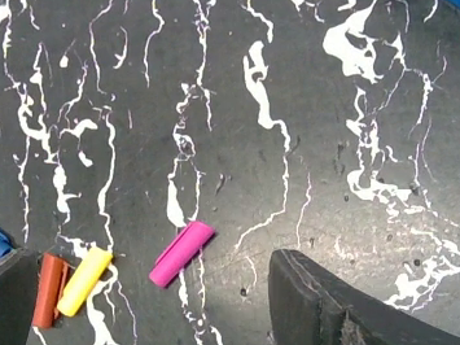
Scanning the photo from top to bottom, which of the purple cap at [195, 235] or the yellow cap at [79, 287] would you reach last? the yellow cap
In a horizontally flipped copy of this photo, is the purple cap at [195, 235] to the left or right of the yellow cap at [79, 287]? left
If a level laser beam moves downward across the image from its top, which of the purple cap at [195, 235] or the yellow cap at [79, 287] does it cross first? the purple cap
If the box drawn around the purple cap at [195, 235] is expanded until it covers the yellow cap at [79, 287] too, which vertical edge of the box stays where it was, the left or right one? right
